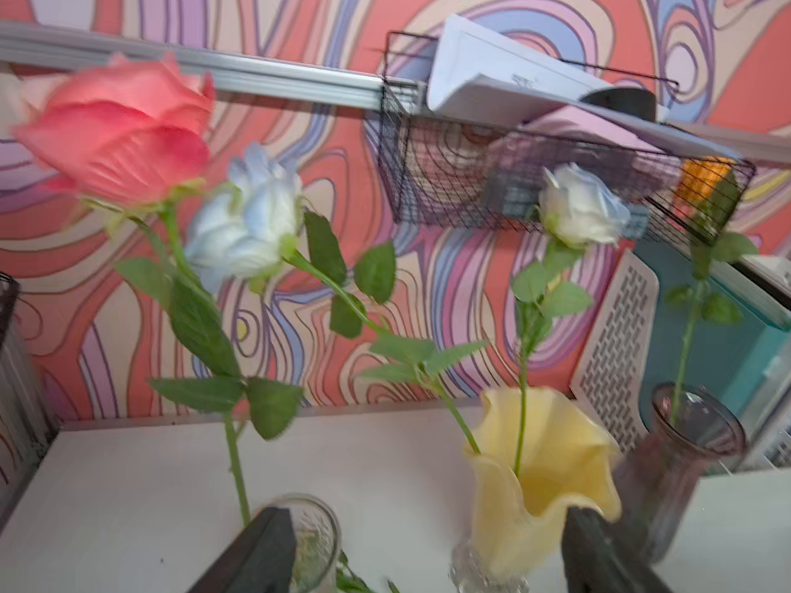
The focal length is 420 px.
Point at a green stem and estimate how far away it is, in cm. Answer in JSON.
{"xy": [698, 289], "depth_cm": 50.7}
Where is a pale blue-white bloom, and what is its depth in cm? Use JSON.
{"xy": [243, 228], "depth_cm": 20.3}
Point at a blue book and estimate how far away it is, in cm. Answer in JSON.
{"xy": [733, 352], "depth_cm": 49.1}
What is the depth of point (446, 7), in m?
0.47
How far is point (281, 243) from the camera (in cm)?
21.2
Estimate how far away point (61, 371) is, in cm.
57.2
